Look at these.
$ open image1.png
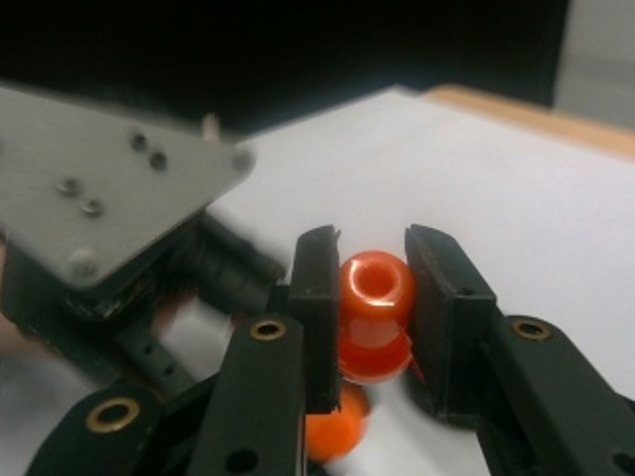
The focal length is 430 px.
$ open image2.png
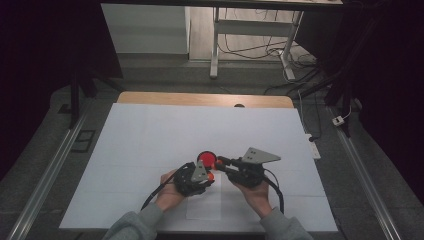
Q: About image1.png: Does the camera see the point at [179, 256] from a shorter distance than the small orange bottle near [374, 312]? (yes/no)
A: No
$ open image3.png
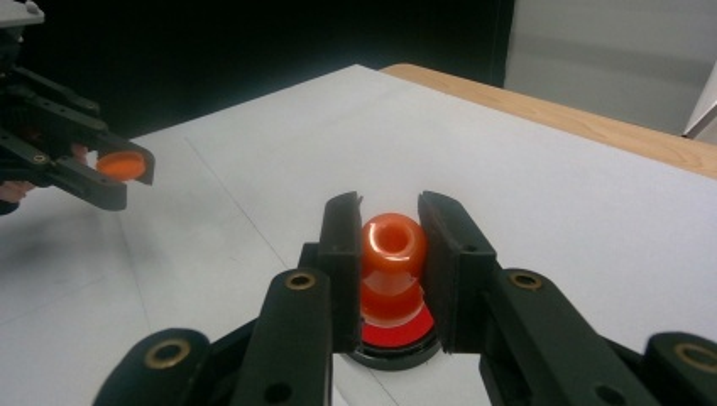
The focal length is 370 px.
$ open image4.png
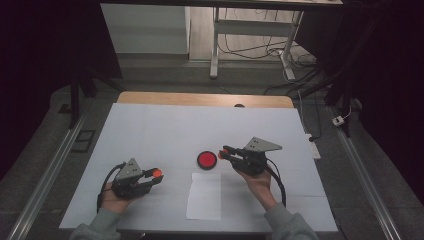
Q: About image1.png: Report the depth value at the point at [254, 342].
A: Approximately 62 millimetres
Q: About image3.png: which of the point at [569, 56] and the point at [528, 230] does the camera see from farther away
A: The point at [569, 56]
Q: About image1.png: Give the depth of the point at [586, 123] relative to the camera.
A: Approximately 471 millimetres
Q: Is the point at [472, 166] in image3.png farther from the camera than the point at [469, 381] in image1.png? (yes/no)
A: Yes
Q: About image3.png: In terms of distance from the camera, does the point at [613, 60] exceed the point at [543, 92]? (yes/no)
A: No
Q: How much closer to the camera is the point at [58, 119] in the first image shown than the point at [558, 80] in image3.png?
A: 1388 millimetres
